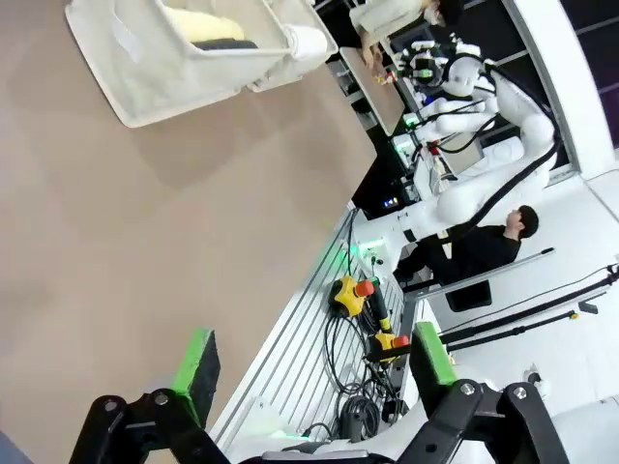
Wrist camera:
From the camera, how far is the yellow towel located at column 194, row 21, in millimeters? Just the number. 409
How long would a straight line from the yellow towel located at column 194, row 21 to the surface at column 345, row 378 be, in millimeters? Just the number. 805
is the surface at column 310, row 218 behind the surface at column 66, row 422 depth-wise yes
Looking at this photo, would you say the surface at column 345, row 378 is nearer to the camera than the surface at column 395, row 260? yes
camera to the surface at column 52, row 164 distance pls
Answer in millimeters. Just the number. 272
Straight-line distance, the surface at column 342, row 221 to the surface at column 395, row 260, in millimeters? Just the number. 210
